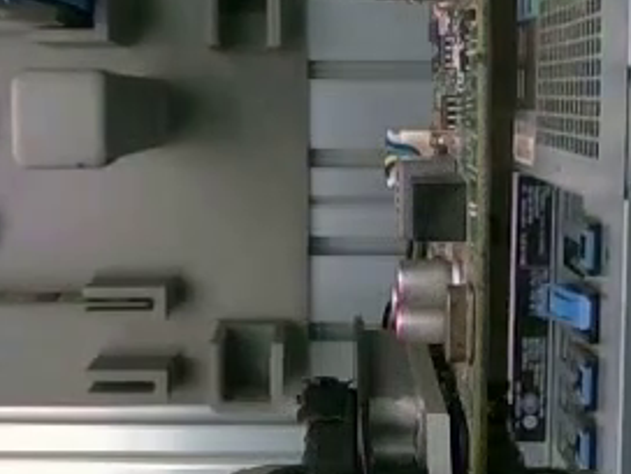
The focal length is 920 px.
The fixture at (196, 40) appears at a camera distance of 40.1 cm.
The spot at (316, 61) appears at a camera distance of 40.5 cm.
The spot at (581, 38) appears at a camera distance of 28.3 cm.
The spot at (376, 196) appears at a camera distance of 41.4 cm.
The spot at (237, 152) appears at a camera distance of 40.8 cm.
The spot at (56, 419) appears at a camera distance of 43.6 cm.
